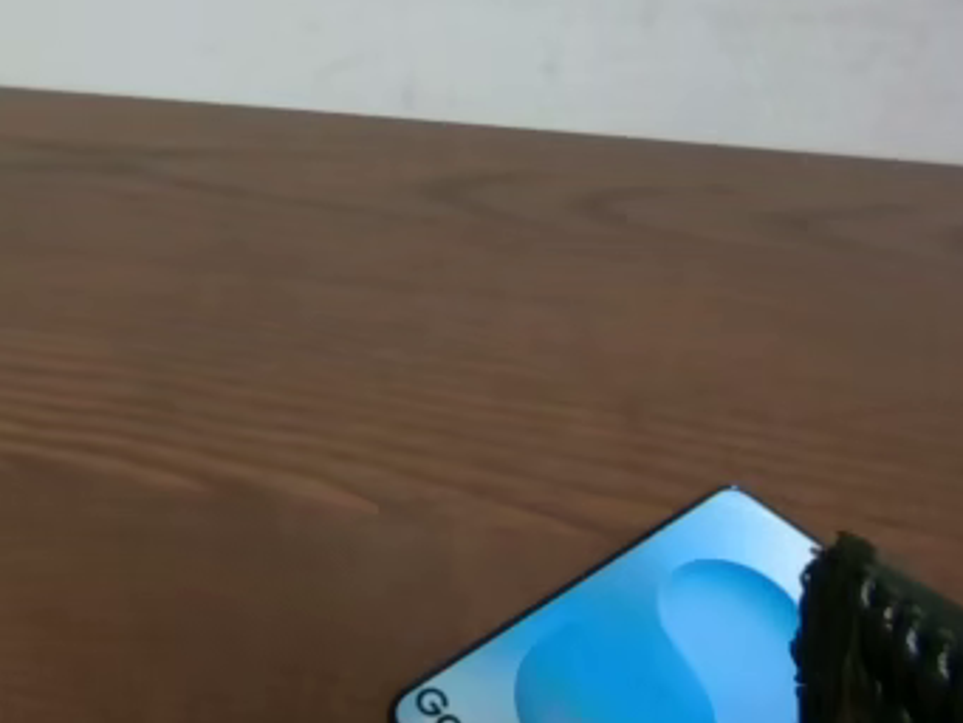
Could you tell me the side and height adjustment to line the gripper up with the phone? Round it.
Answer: right: 0.08 meters, down: 0.15 meters
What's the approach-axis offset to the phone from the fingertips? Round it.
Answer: ~0.12 meters
